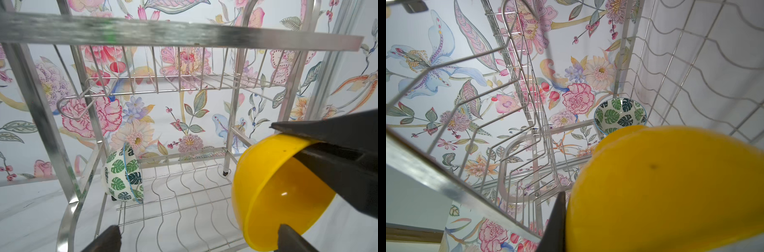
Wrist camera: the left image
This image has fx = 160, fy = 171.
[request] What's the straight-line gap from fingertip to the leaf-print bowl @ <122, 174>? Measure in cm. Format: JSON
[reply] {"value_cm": 22.7}
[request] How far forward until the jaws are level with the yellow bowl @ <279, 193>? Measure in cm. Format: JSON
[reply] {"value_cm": 7.0}
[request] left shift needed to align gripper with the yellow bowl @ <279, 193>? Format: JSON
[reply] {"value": false}
